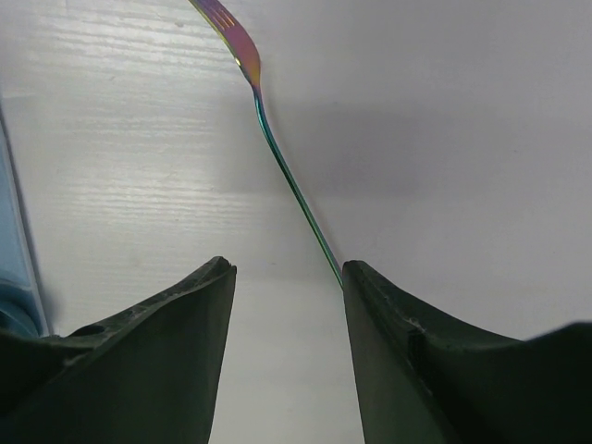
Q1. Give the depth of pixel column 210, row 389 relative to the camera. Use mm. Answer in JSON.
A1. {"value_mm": 109}

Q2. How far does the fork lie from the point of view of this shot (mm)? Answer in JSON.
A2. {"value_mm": 175}

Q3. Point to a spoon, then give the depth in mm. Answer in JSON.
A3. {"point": null, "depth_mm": null}

